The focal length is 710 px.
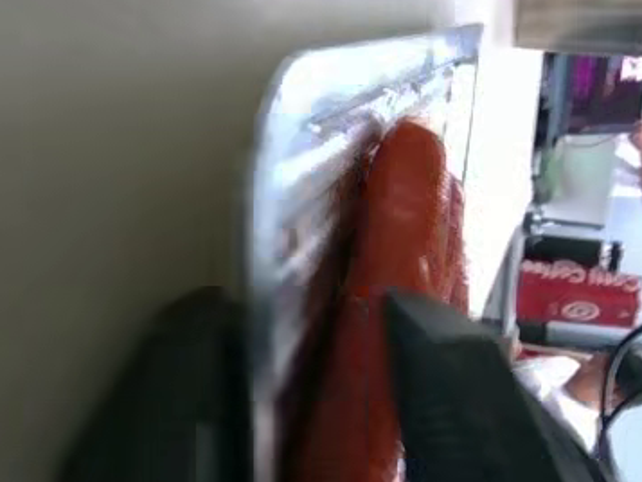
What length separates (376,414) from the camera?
0.314ft

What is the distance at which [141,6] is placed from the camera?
86mm

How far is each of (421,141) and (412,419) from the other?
0.07m

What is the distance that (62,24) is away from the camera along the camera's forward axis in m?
0.07

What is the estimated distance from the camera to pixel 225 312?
82 mm

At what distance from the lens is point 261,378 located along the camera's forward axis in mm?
84

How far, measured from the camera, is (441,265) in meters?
0.13

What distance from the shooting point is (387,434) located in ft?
0.31

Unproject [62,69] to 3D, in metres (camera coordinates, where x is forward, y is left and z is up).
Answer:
(0.076, 0.028, 0.019)

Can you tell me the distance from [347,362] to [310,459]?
15 mm

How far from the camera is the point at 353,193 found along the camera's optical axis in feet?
0.43

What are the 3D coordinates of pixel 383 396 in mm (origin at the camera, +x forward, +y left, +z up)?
(97, -8, -21)

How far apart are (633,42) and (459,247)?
36.3 cm

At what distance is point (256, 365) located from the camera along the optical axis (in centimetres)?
8.3

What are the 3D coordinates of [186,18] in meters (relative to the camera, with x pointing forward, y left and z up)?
(0.095, 0.018, 0.030)
